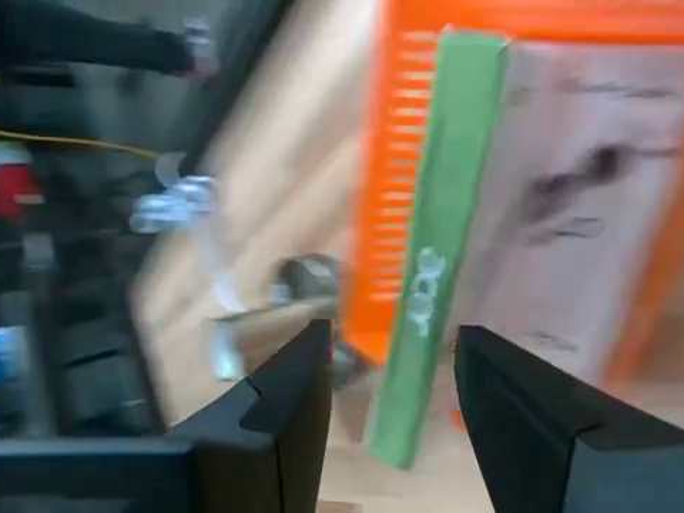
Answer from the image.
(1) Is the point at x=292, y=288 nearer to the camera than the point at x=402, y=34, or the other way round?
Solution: The point at x=402, y=34, it seems.
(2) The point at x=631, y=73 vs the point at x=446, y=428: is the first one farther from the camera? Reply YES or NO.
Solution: NO
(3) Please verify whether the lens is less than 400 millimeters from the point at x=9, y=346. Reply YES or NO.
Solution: NO
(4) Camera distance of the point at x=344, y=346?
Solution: 296 millimeters or so.
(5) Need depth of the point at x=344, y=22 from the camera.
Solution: 270 millimeters, roughly.
